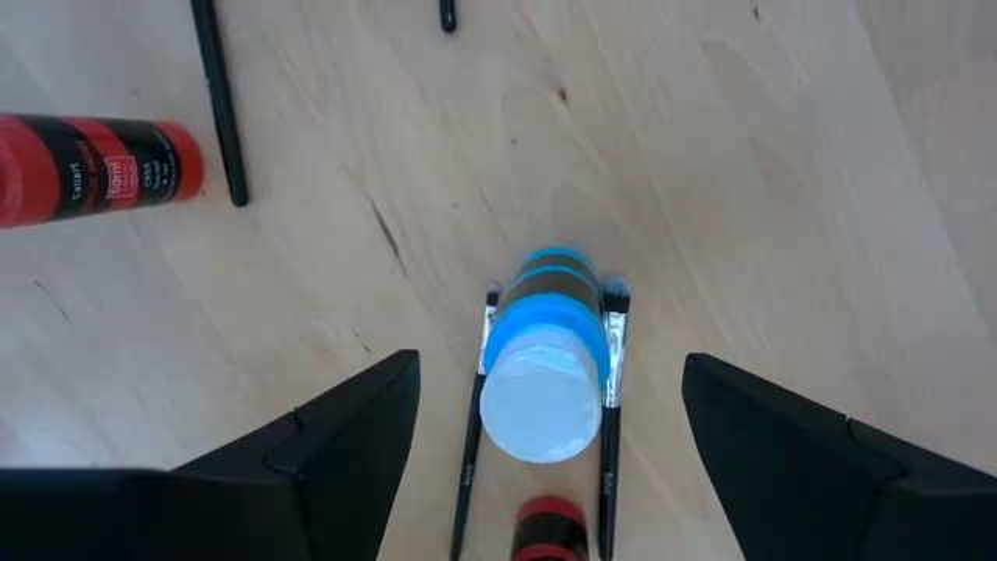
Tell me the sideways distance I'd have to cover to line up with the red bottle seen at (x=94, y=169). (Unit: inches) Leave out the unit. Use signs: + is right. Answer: -5.6
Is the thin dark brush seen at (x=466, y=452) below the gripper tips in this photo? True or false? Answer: true
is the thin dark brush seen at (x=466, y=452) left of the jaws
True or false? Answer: true
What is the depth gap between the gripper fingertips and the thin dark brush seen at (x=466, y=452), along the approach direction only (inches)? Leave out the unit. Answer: 3.6
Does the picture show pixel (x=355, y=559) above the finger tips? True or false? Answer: false
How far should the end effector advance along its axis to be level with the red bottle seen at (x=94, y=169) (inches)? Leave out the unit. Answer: 2.7
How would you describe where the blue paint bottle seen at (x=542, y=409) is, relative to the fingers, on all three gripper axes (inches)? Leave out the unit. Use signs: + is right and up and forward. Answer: -0.1, -0.3, -0.1
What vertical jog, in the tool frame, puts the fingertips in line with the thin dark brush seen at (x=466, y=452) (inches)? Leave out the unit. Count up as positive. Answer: -3.7
